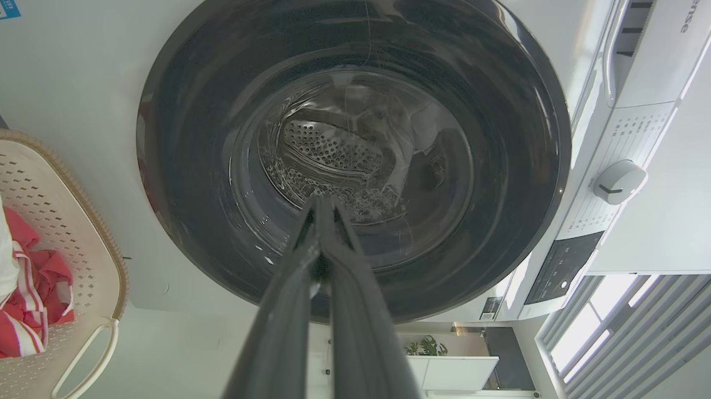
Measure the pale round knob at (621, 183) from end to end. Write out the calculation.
True size ≈ 4.4 cm
Endpoints: (607, 168), (632, 195)
Size in pixels = √((632 - 607)² + (195 - 168)²) = 37 px
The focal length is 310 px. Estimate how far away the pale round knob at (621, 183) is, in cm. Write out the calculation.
Depth = focal length · true size / size in pixels = 310 · 4.4 / 37 = 36.9 cm
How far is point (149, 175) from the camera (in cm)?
36.0
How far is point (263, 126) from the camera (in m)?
0.376
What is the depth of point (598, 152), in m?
0.353
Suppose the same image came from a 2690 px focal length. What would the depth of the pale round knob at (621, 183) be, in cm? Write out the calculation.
Depth = focal length · true size / size in pixels = 2690 · 4.4 / 37 = 319.9 cm
